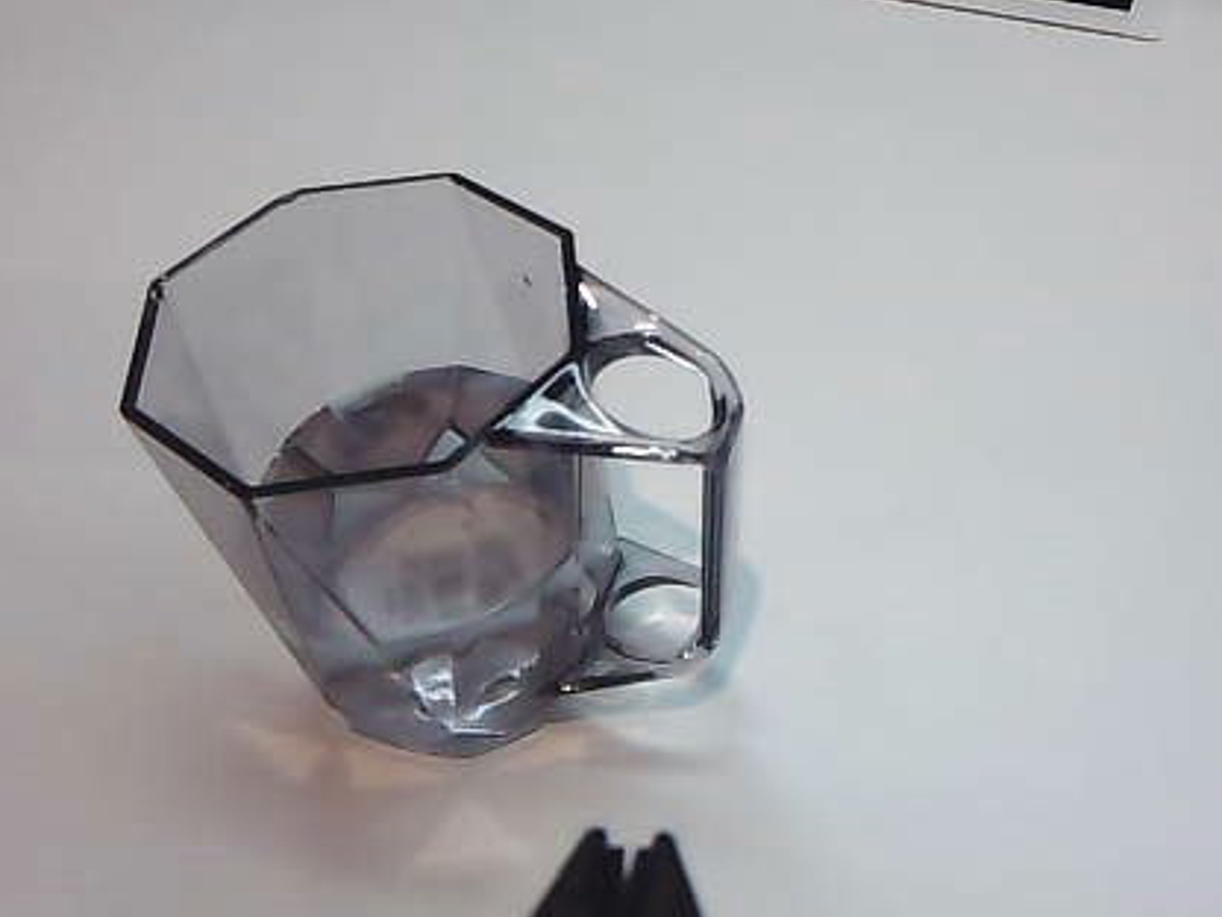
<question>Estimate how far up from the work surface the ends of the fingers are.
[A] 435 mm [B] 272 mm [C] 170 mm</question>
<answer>[C]</answer>
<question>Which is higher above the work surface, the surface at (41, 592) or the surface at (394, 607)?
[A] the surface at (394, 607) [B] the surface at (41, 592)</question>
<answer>[A]</answer>
